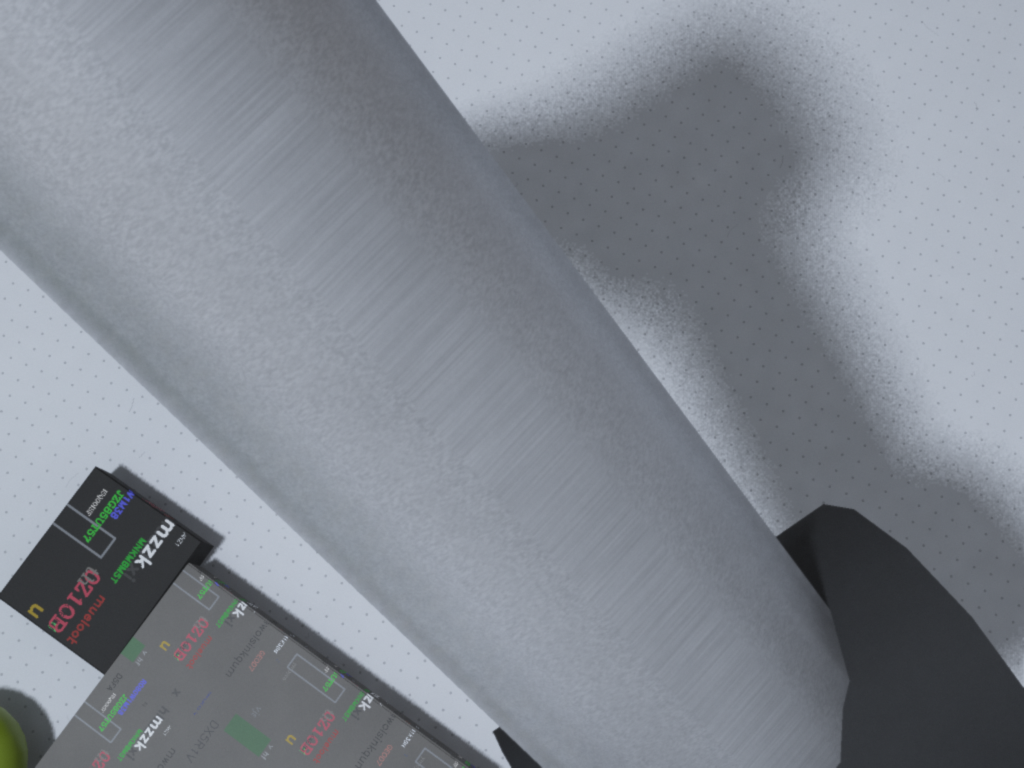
(1) At what distance from the camera does the box located at x=102, y=568 appear?
Solution: about 681mm
(2) Compared with the surface at x=164, y=546, is the surface at x=505, y=245 farther from the camera? Yes or no?
Solution: no
(3) Which of the two, the surface at x=541, y=209 or the surface at x=302, y=448, is further from the camera?
Solution: the surface at x=541, y=209
(4) Where along the depth axis is the surface at x=1005, y=188, counting from the camera?
Solution: about 754mm
(5) Along the optical axis, what's the offset from the surface at x=147, y=320 to the surface at x=612, y=509?
Solution: about 34mm
(6) how far away is the box located at x=102, y=568 from the surface at x=612, y=509
Solution: about 504mm
(7) distance from the surface at x=302, y=448 to the surface at x=1005, y=188?
Solution: about 634mm
